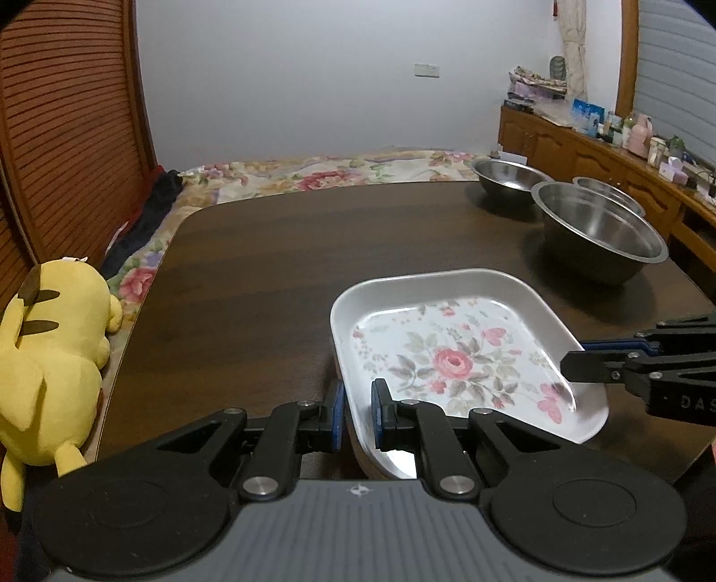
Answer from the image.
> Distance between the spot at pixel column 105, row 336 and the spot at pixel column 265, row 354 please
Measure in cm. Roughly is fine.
53
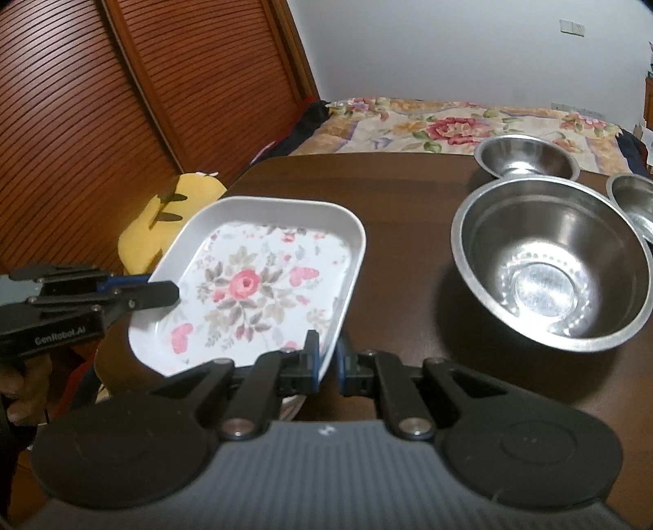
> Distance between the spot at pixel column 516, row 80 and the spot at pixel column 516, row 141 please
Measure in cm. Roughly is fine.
173
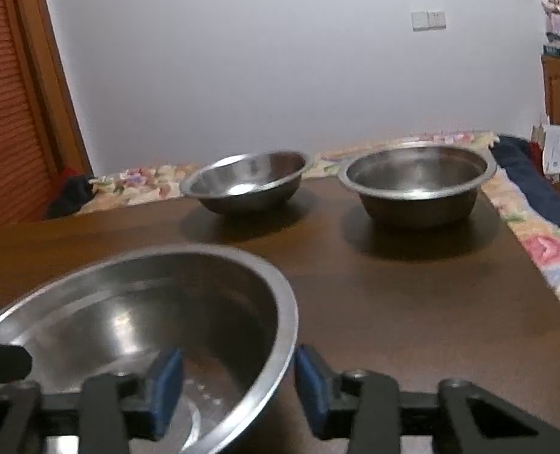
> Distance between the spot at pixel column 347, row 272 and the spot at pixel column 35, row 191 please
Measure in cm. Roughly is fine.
129
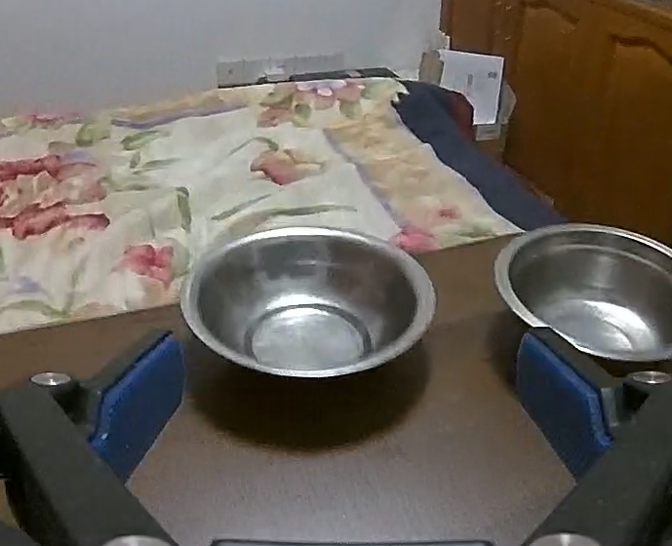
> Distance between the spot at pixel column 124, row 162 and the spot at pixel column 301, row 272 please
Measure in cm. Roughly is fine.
84
